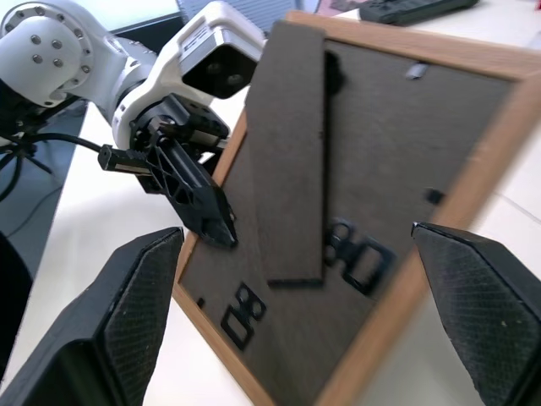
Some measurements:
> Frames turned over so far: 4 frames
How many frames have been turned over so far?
4 frames
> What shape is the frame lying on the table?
Rectangular
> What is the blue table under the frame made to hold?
The table is white, not blue
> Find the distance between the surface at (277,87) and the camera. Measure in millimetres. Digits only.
143
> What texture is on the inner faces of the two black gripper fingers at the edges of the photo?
A fine grid-like texture
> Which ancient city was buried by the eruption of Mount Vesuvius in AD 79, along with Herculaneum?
Pompeii
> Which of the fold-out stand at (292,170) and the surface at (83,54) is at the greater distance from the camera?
surface at (83,54)
